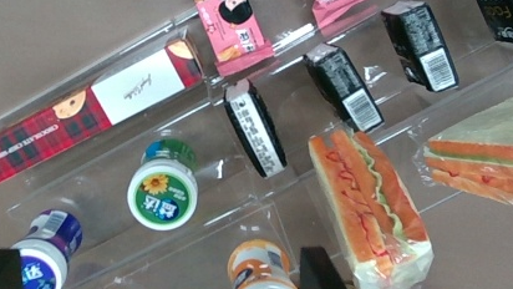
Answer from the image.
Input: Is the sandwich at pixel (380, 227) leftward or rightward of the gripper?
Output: right
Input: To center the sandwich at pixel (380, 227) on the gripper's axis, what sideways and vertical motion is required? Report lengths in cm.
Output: right 12.8, then down 5.6
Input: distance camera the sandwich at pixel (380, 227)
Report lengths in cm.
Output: 30.8
